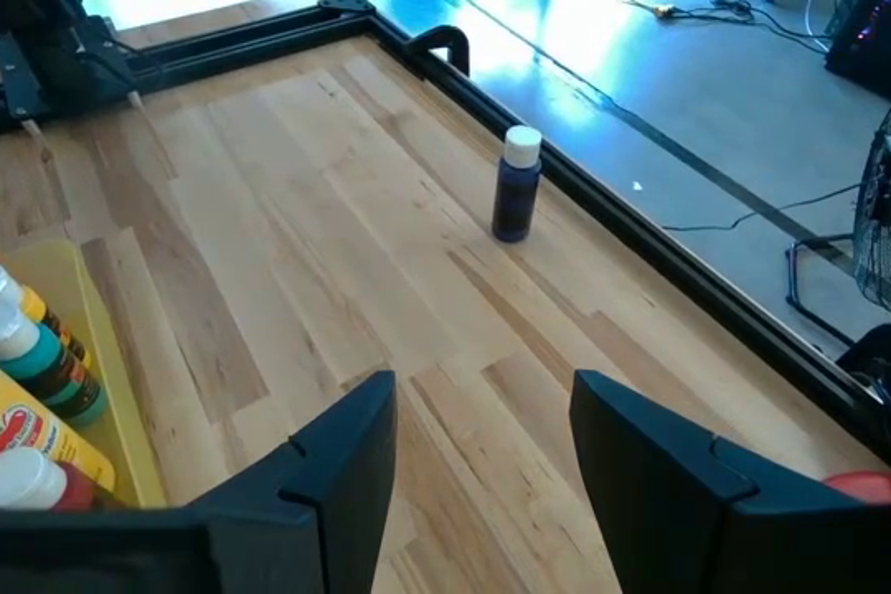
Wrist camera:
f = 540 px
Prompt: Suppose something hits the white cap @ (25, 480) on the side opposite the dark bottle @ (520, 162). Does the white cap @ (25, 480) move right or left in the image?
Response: right

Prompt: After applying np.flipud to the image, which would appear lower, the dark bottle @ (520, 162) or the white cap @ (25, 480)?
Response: the dark bottle

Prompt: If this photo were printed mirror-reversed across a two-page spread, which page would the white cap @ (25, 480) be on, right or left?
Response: right

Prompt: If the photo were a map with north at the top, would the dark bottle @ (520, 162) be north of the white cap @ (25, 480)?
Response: yes

